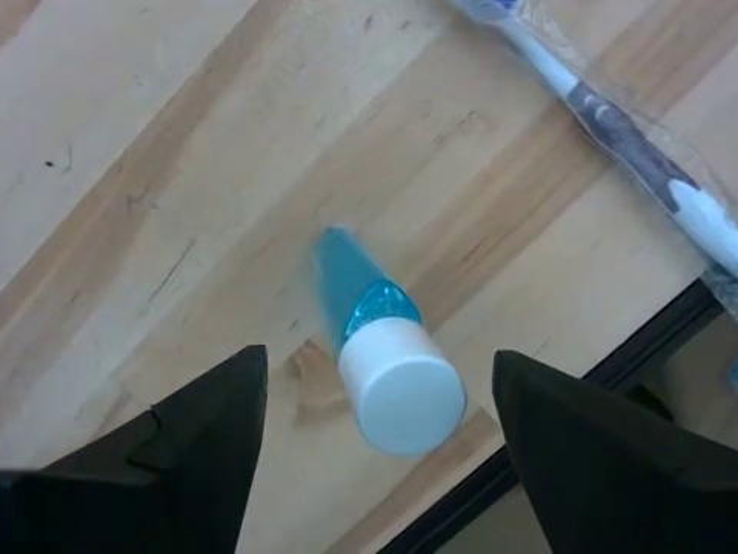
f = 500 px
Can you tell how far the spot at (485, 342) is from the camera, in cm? about 20.5 centimetres
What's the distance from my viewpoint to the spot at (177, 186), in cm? about 16.4 centimetres
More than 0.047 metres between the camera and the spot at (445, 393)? yes
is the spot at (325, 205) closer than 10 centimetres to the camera no
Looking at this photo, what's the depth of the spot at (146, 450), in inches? about 2.4 inches
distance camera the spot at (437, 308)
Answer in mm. about 197 millimetres
